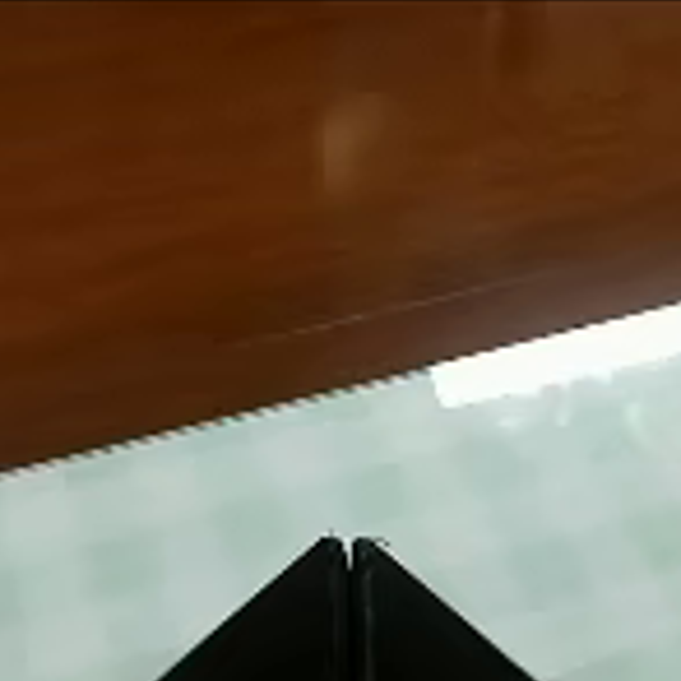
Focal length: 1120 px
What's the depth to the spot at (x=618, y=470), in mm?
about 681 millimeters
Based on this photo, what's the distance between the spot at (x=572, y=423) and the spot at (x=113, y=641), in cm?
about 31.0 centimeters
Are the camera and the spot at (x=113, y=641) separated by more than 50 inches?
no
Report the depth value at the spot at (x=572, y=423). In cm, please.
about 70.2 centimeters
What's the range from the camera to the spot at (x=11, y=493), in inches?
about 25.8 inches
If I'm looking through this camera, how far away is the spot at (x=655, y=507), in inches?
about 26.2 inches
